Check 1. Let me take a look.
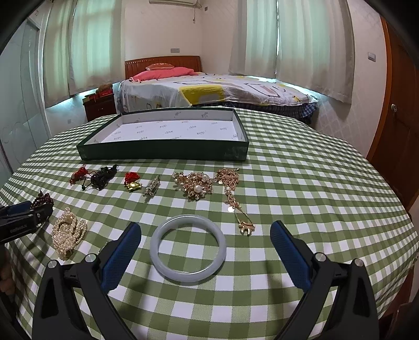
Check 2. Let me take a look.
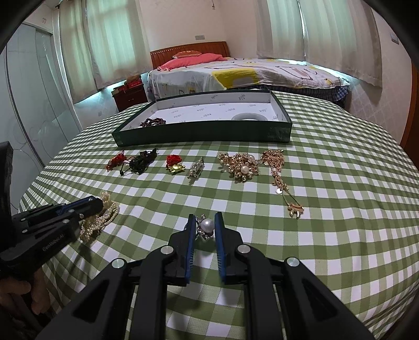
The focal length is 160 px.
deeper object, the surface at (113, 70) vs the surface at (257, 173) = The surface at (113, 70)
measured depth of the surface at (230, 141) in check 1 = 22.6 centimeters
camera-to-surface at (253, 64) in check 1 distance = 149.5 centimeters
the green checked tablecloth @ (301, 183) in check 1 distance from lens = 20.6 centimeters
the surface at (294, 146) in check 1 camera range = 29.9 centimeters
